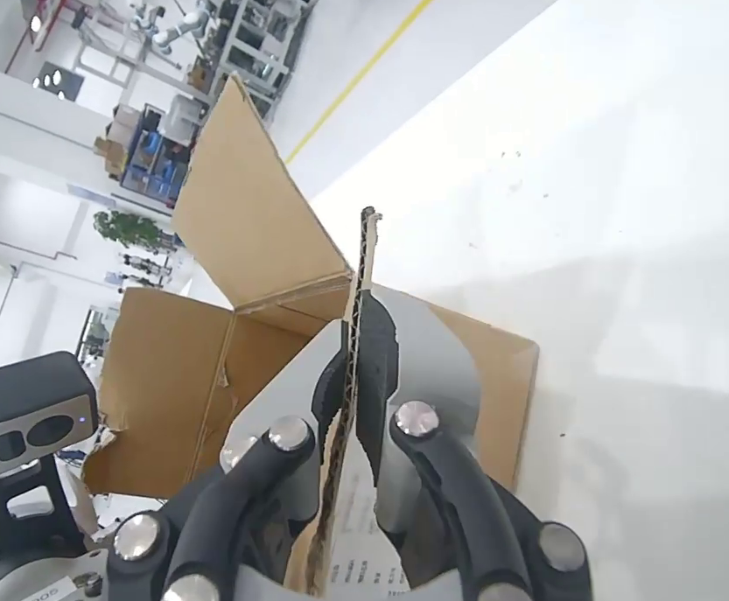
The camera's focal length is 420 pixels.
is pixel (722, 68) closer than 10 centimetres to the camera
Nope.

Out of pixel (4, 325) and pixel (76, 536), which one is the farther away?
pixel (4, 325)

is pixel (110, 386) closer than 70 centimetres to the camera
Yep.

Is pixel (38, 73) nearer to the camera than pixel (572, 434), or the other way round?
pixel (572, 434)

